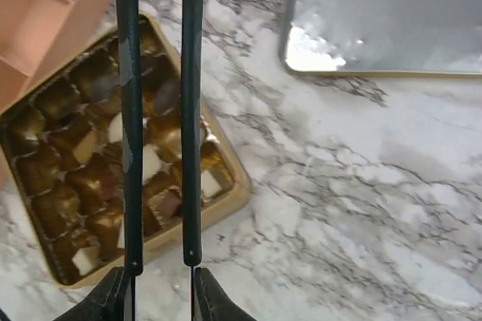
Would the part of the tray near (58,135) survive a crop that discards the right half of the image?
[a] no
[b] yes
[b] yes
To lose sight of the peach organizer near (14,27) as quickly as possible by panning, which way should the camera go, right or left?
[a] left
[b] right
[b] right
